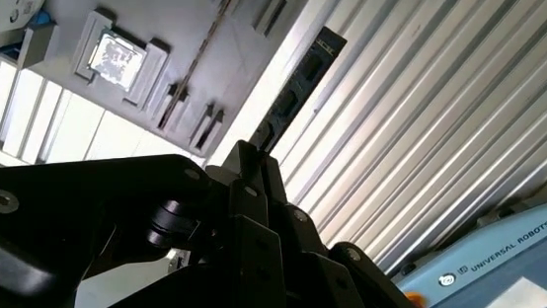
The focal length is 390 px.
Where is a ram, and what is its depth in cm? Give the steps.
Location: (296, 91)
Endpoints: (259, 147), (335, 34)
Size in the image = √((335 − 259)² + (147 − 34)²) = 136 px
Physical size ≈ 4.9 cm
Depth = focal length × physical size / size in the image = 390 × 4.9 / 136 = 14.1 cm
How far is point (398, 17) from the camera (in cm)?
30.8
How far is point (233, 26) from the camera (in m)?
0.305
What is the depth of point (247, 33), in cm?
30.8
